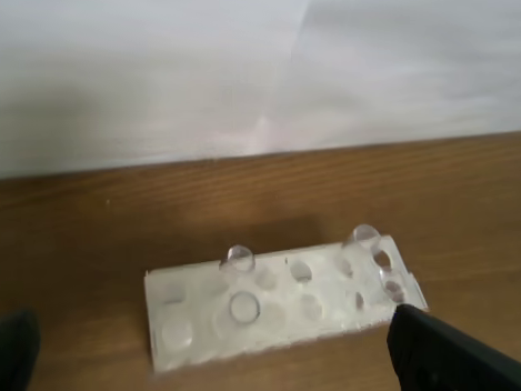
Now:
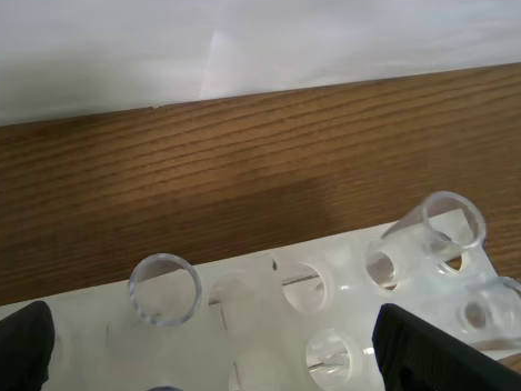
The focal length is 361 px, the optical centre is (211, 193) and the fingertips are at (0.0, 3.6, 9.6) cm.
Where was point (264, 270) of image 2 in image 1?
[281, 263]
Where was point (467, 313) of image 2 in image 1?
[386, 286]
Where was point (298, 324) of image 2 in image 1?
[298, 293]
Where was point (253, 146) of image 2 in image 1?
[279, 189]
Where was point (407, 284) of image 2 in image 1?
[357, 276]
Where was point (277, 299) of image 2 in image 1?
[288, 278]
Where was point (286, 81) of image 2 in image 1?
[303, 145]
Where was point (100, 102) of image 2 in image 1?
[180, 156]
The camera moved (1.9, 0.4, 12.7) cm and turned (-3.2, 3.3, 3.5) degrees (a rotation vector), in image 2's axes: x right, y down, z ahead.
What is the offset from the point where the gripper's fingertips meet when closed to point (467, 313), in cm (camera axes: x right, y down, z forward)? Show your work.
In image 1: (386, 286)
Lens distortion: small
Corrected for the turn = (386, 286) rotated by (3.2, -3.3, -3.5) degrees = (364, 253)
Parallax in x = 364 - 467 = -103 px
Pixels from centre = 364 - 211 = 153 px
Depth = (focal length * move right - pixels from centre * move ahead) / parallax = (361 * 1.9 - 153 * 12.7) / (-103) = (685.9 - 1943.1) / (-103) = -1257.2 / (-103) = 12.2 cm
Right of the camera = (x - centre x) * depth / focal length = (467 - 211) * 12.2 / 361 = 8.7 cm
Down from the camera = (y - centre y) * depth / focal length = (313 - 193) * 12.2 / 361 = 4.1 cm
From the fingertips = (right, down, depth) - fingertips = (8.7, 4.1, 12.2) - (0.0, 3.6, 9.6) = (8.7, 0.5, 2.6) cm
Between the fingers? no
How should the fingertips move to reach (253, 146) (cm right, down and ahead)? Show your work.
In image 1: (279, 189)
Lens distortion: small
Corrected for the turn = (279, 189) rotated by (3.2, -3.3, -3.5) degrees = (257, 165)
Parallax in y = 165 - 146 = 19 px
Pixels from centre = 165 - 193 = -28 px
Depth = (focal length * move down - pixels from centre * move ahead) / parallax = (361 * 0.4 - (-28) * 12.7) / 19 = (144.4 - (-355.6)) / 19 = 500 / 19 = 26.3 cm
Right of the camera = (x - centre x) * depth / focal length = (253 - 211) * 26.3 / 361 = 3.1 cm
Down from the camera = (y - centre y) * depth / focal length = (146 - 193) * 26.3 / 361 = -3.4 cm
From the fingertips = (right, down, depth) - fingertips = (3.1, -3.4, 26.3) - (0.0, 3.6, 9.6) = (3.1, -7.0, 16.7) cm
Between the fingers? no
